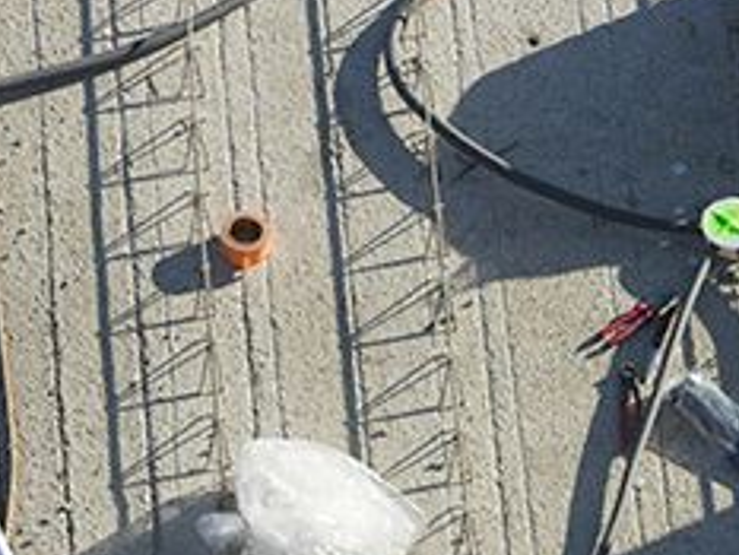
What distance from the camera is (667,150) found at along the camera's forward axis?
2011cm

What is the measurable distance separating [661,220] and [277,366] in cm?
164

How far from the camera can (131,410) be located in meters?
19.5

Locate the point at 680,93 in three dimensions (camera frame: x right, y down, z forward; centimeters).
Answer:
(125, -74, 2020)

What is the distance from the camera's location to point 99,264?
1972 centimetres

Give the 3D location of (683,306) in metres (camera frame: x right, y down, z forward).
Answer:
(1.23, 0.11, 19.63)

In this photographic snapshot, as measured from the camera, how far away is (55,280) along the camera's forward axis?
1968 cm

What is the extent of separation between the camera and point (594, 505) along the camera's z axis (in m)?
19.4

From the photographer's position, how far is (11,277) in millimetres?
19677

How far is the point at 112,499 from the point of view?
19.3 m

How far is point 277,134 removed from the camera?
20011 mm

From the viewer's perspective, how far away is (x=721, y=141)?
792 inches

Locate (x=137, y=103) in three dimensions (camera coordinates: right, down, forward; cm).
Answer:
(-93, -70, 2001)
